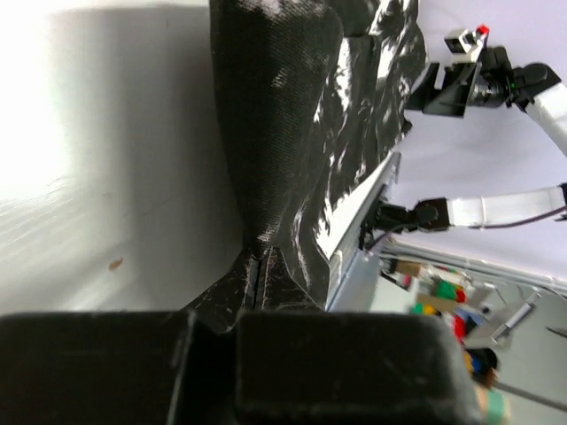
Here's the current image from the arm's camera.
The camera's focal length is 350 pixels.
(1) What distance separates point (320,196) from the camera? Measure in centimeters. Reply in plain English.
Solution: Roughly 29.9 centimetres.
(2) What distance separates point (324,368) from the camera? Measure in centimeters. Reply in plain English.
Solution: Roughly 3.1 centimetres.
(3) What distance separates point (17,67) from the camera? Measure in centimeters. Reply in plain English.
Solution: Roughly 9.8 centimetres.
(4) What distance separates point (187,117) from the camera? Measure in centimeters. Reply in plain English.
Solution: Roughly 16.6 centimetres.
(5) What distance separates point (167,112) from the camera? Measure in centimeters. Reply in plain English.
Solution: Roughly 15.4 centimetres.
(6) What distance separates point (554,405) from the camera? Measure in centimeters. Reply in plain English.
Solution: Roughly 260.9 centimetres.
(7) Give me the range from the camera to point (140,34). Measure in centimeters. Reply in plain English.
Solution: 13.2 centimetres or so.
